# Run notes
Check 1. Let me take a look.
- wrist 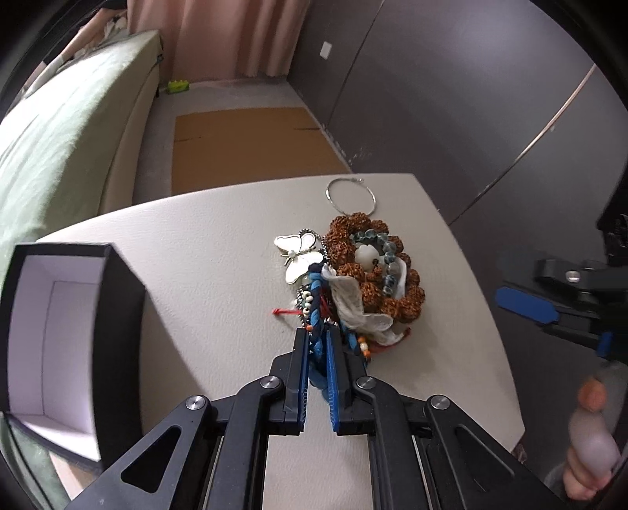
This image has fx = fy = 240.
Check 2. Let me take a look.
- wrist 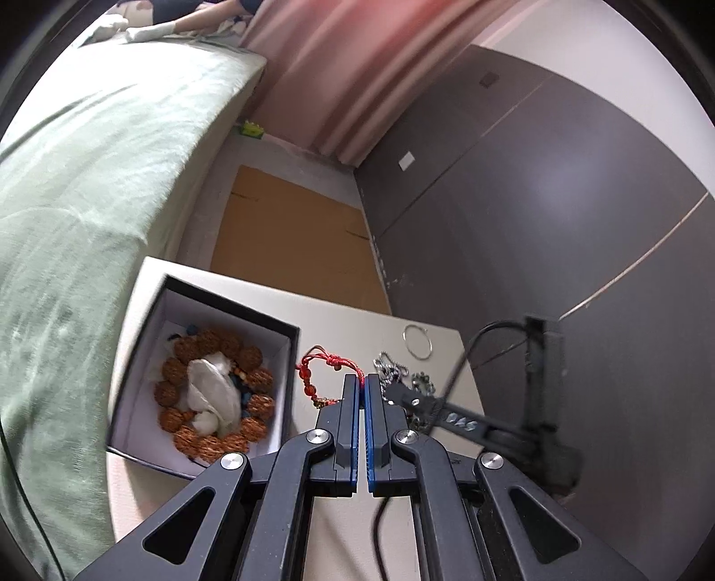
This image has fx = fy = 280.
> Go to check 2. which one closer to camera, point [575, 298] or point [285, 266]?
Point [575, 298].
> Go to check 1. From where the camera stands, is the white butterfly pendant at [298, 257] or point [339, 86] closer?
The white butterfly pendant at [298, 257].
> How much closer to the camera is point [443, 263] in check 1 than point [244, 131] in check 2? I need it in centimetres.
91.9 centimeters.
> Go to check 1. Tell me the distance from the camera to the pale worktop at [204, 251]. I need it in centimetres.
16.0 centimeters.
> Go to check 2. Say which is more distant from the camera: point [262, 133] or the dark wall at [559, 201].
Point [262, 133].
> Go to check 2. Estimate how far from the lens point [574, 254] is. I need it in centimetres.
54.4 centimeters.
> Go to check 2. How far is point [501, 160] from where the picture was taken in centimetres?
75.3 centimeters.
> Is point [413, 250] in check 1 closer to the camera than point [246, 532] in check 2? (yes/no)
No.
